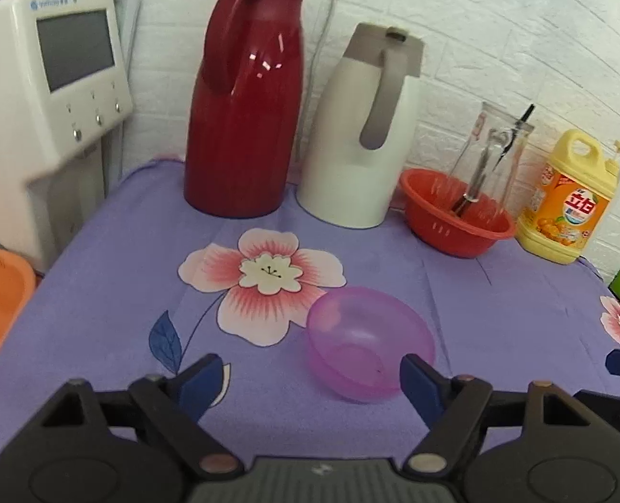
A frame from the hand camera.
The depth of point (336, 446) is 0.22 meters.
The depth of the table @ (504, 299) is 0.41 meters.
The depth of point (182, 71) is 0.48 meters.
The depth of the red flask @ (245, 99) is 0.36 meters.
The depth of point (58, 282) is 0.27 meters.
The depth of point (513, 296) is 0.42 meters.
